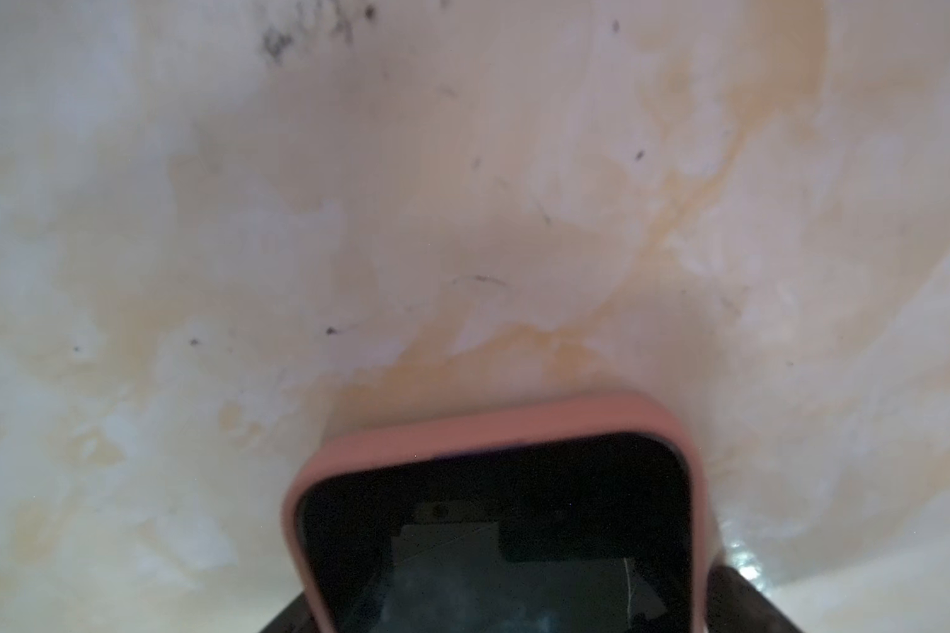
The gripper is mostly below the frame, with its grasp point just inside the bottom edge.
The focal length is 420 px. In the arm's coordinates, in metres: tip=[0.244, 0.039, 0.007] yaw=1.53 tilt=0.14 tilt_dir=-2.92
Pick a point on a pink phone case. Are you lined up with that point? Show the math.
Pink phone case: pixel (605, 413)
Going straight down, the gripper lands at: (518, 593)
Gap right in the picture ≈ 0.015 m
Gap up in the picture ≈ 0.046 m
Picture right, in the arm's axes = (cos(yaw), sin(yaw)) = (cos(1.53), sin(1.53)) = (0.041, 0.999)
Picture up, in the arm's axes = (-sin(yaw), cos(yaw)) = (-0.999, 0.041)
Move = gap right * picture right + gap up * picture up = 0.015 * (0.041, 0.999) + 0.046 * (-0.999, 0.041) = (-0.045, 0.017) m
Goal = tip + move = (0.244, 0.039) + (-0.045, 0.017) = (0.199, 0.056) m
Length of the move = sqrt((-0.045)^2 + 0.017^2) = 0.048 m
Lined up (within 0.02 m)? 0.048 >= 0.02, so no
